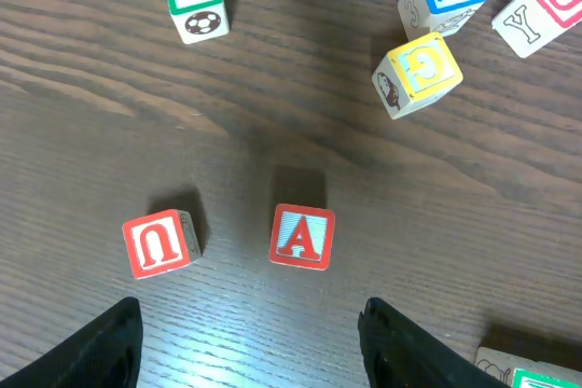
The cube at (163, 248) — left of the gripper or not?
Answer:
Yes
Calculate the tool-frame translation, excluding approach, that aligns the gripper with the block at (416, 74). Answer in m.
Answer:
0.087 meters to the right, 0.049 meters up
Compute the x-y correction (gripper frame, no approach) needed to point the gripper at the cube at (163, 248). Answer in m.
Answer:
0.043 meters to the left, 0.031 meters down
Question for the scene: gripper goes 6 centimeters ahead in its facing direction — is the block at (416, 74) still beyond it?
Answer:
Yes
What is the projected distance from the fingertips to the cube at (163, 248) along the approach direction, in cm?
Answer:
7.8 centimeters
